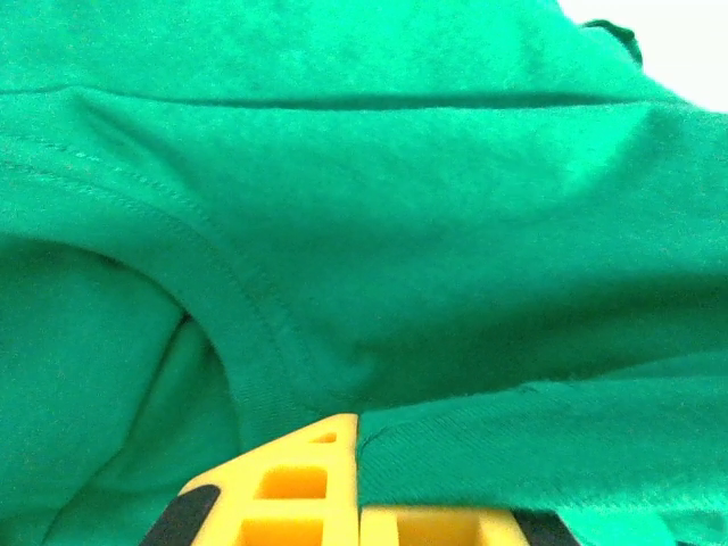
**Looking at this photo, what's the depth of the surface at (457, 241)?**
13.3 cm

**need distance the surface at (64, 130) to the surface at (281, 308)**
7.9 cm

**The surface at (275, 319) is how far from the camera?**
13.6 cm

